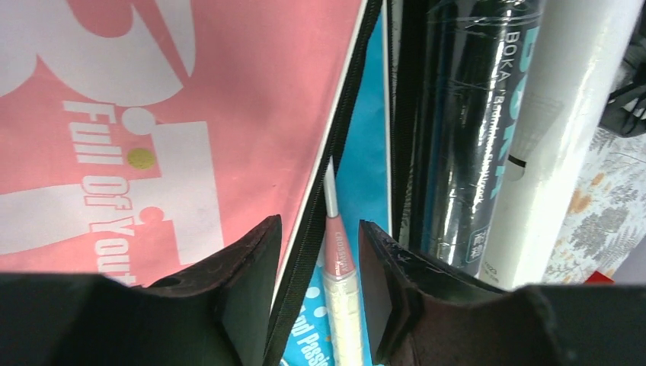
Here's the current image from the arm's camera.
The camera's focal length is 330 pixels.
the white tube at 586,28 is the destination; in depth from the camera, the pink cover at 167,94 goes farther
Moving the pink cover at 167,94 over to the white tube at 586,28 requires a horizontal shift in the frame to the right.
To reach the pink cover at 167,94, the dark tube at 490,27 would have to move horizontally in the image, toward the left.
